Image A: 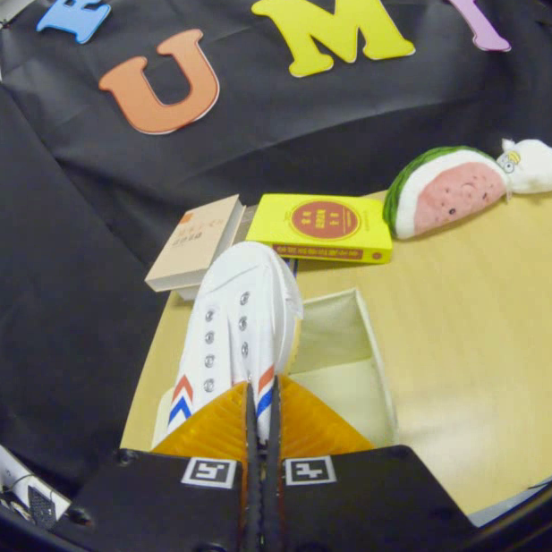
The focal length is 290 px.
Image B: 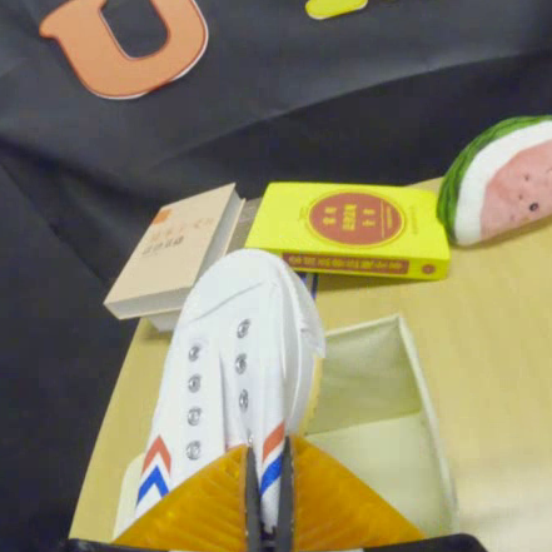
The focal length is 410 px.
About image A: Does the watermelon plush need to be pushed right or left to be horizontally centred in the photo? left
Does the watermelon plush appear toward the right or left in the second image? right
